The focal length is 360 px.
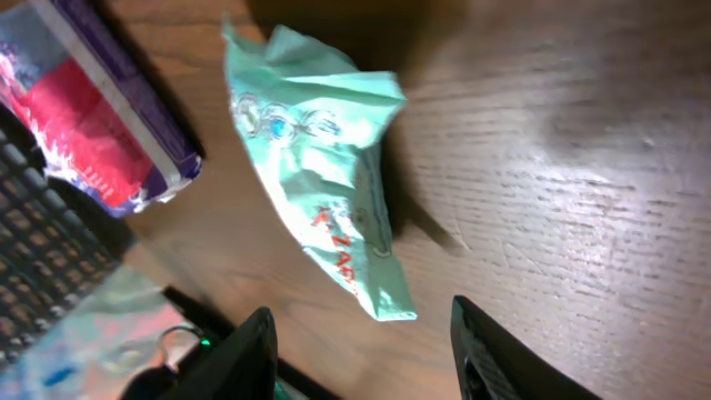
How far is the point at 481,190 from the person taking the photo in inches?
4.85

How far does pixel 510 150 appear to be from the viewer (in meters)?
0.108

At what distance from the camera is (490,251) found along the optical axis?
5.43 inches

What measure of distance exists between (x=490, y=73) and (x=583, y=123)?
0.027 m

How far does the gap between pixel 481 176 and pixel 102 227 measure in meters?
0.622

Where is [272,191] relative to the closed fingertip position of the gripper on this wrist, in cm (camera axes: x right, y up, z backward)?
(-2.8, 3.7, -3.3)

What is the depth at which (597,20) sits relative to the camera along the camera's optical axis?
0.078m

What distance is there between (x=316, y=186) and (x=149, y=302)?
1.246m

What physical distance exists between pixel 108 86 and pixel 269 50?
5.74 inches

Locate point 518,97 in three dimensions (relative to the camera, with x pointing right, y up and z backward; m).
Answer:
(0.045, 0.028, -0.098)

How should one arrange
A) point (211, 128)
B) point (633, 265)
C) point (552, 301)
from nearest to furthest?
point (633, 265) → point (552, 301) → point (211, 128)

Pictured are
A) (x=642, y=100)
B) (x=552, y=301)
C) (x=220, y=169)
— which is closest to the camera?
(x=642, y=100)

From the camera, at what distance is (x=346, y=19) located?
11.5cm

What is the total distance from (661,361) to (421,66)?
0.128 m

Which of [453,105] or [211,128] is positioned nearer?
[453,105]

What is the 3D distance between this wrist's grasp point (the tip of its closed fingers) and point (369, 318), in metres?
0.151

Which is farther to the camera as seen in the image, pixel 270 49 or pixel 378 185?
pixel 378 185

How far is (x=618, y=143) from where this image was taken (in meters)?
0.090

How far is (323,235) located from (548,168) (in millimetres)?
76

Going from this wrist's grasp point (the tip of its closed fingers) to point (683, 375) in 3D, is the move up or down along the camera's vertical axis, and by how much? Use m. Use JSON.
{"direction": "down", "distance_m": 0.024}

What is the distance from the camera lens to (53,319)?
523 millimetres

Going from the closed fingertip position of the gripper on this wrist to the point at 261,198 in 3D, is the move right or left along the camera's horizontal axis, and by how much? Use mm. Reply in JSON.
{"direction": "left", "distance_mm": 57}

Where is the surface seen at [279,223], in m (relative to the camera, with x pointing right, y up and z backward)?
(-0.047, -0.017, -0.235)

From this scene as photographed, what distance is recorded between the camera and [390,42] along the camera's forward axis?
110mm

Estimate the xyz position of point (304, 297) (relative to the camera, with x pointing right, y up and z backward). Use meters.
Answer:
(-0.038, -0.079, -0.288)

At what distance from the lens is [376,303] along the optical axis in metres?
0.141

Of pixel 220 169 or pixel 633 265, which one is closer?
pixel 633 265
